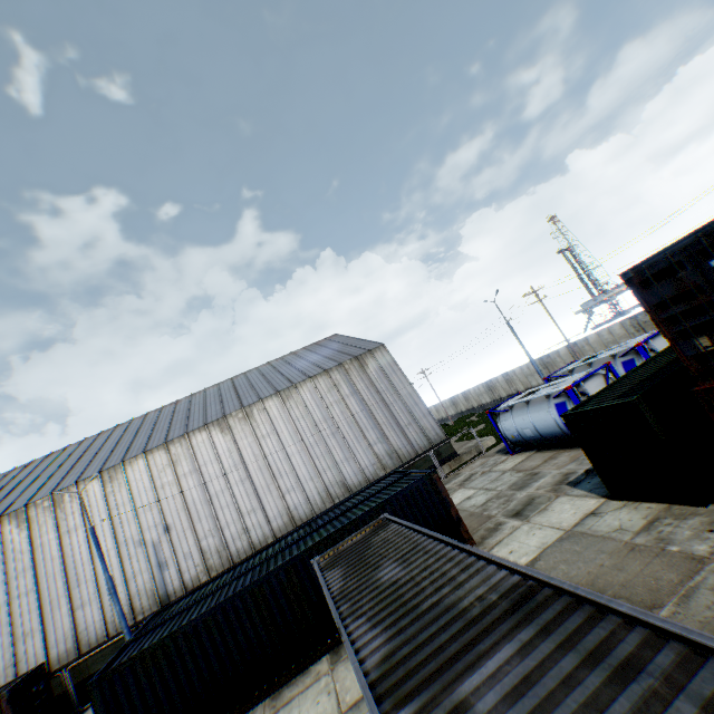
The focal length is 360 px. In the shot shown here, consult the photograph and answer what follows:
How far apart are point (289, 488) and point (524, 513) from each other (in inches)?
644

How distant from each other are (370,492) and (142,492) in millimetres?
17123

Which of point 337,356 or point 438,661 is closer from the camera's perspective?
point 438,661

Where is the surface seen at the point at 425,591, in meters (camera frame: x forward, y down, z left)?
(5.67, 3.73, -1.09)

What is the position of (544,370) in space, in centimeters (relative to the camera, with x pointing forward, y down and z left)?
(3922, 153, -2065)

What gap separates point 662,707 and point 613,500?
10.8 metres

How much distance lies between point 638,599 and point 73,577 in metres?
28.1

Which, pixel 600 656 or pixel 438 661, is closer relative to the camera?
pixel 600 656

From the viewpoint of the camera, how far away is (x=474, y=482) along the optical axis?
2059 cm

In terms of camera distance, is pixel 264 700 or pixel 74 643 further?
pixel 74 643

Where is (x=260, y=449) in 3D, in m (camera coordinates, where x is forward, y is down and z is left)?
(26.12, 6.74, 7.06)

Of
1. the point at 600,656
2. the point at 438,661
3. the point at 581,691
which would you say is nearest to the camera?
the point at 581,691

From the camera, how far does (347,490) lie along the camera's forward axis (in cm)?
2538

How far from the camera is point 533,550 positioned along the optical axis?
10.9 metres

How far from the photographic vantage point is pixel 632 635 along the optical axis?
317cm

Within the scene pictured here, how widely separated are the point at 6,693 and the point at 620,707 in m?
23.8

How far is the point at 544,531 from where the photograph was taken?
38.1 ft

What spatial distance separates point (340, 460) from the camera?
2639cm

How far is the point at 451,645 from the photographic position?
166 inches

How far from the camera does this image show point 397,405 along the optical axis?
28969mm

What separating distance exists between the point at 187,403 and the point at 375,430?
19260 mm

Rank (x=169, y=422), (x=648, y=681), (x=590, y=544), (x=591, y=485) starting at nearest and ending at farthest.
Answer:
(x=648, y=681) → (x=590, y=544) → (x=591, y=485) → (x=169, y=422)

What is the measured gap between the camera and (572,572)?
9039 mm
